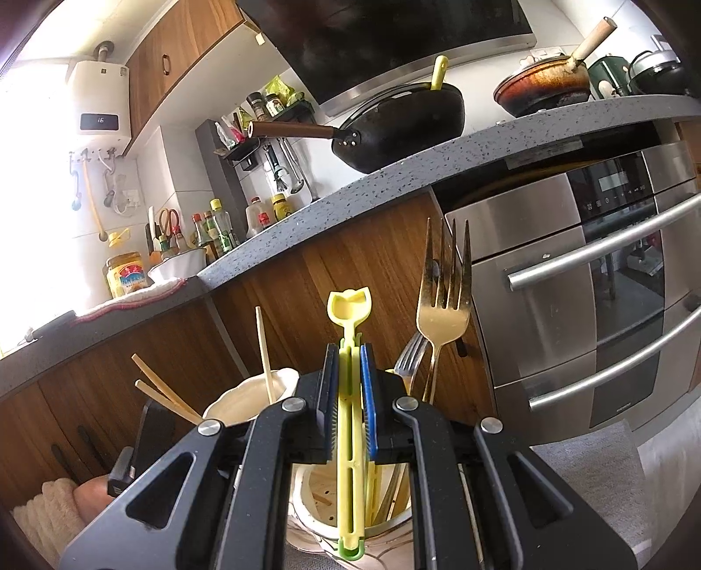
<question>At which pixel can you see a black wok, and how far away, in inches?</question>
<answer>(x=394, y=127), 18 in</answer>
<question>Find the grey counter. Give the pixel, then the depth in inches.</question>
<answer>(x=394, y=175), 12 in</answer>
<question>How far is the gold fork from where the picture was taken? A rough figure will do.</question>
<answer>5 in</answer>
